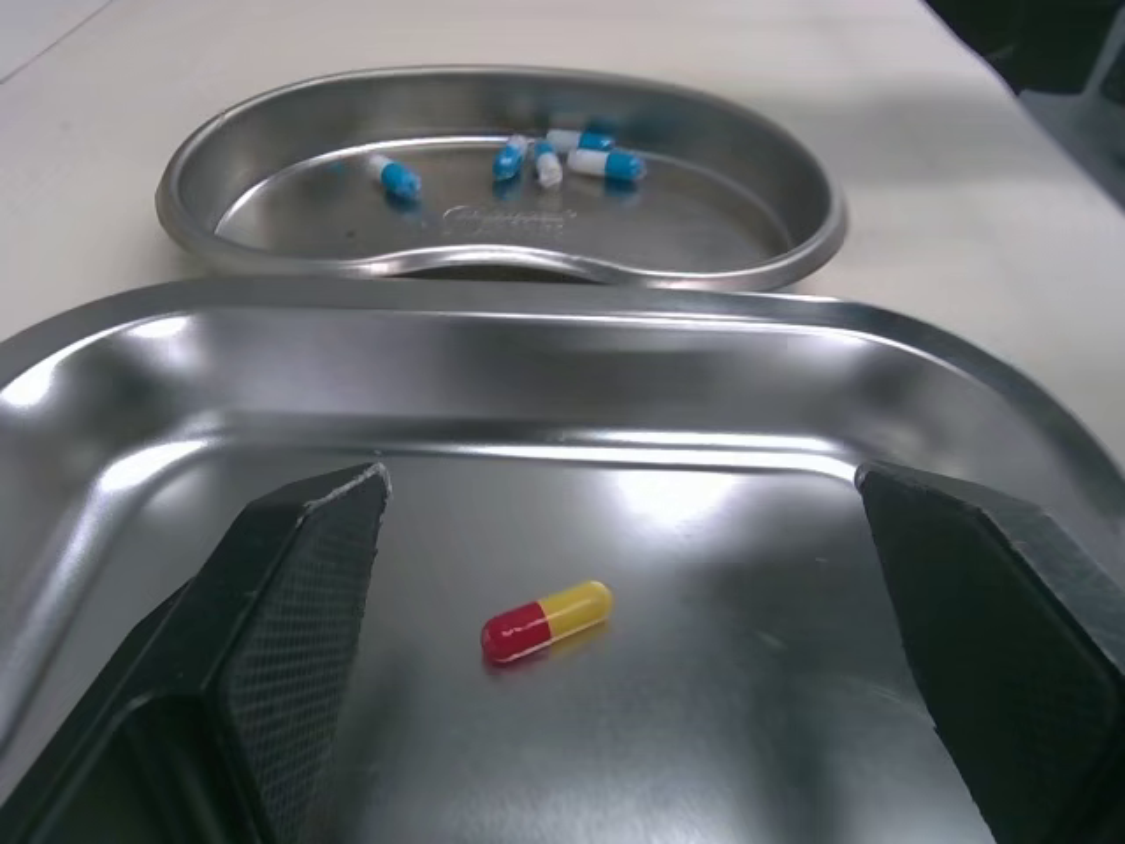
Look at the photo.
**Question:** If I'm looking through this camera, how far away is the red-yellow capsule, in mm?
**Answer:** 119 mm.

